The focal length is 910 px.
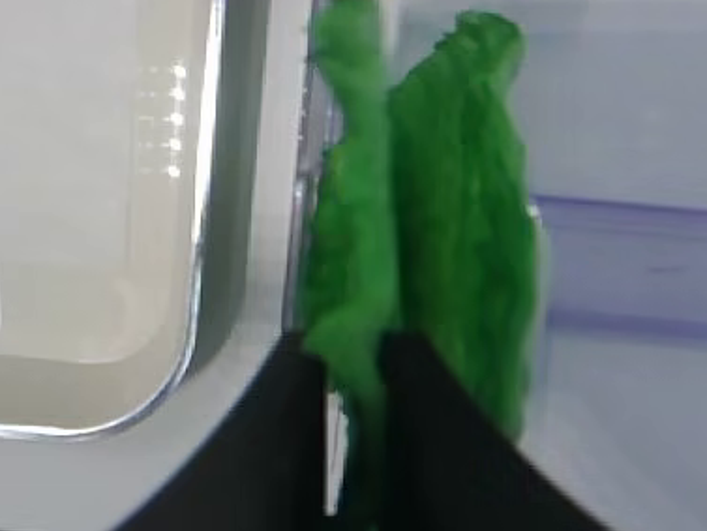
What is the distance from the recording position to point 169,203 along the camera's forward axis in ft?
0.752

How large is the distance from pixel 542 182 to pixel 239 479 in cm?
16.1

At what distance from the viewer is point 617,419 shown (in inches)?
9.43

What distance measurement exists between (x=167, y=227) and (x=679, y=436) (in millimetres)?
141

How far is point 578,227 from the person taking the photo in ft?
0.753

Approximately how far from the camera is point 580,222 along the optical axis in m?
0.229

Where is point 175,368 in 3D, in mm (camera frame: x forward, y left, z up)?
(215, 41, -24)

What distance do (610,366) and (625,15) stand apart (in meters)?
0.088

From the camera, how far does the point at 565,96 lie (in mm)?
224

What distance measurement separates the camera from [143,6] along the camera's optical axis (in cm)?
22.1

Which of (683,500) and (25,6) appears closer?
(25,6)

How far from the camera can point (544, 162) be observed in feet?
0.745

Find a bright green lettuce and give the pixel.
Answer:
(353, 224)

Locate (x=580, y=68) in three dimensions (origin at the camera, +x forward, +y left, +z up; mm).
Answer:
(223, -56, 48)

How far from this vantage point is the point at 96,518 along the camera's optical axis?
248mm

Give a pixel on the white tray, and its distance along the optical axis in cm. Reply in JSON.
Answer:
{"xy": [184, 327], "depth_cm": 21.9}

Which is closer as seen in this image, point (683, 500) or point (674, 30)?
point (674, 30)

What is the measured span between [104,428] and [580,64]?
143 mm

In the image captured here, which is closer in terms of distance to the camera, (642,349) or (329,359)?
(329,359)
